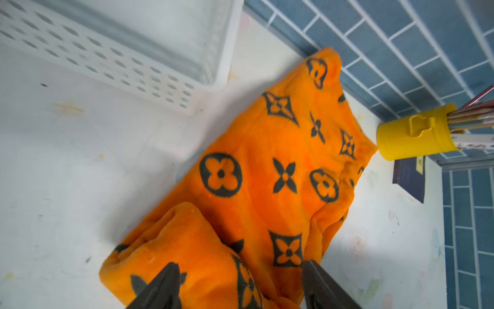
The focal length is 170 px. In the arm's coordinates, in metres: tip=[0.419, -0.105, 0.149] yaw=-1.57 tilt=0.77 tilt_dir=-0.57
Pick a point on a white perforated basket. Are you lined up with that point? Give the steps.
White perforated basket: pixel (71, 35)
Spot straight below the gripper: (208, 232)
Gap right in the image ≈ -0.108 m
Gap up in the image ≈ 0.143 m
Image right, in the arm's axes = (cos(yaw), sin(yaw)) = (cos(-1.57), sin(-1.57)) = (0.001, -1.000)
Image up, in the arm's axes = (-sin(yaw), cos(yaw)) = (1.000, 0.001)
Move = gap right × image right + gap up × image up = -0.108 × (0.001, -1.000) + 0.143 × (1.000, 0.001) = (0.143, 0.108) m
New position = tip + move = (0.419, -0.105) + (0.143, 0.108) = (0.562, 0.003) m
Distance to move = √(0.143² + 0.108²) = 0.179 m
Lined up (within 0.02 m)? 0.179 ≥ 0.02, so no
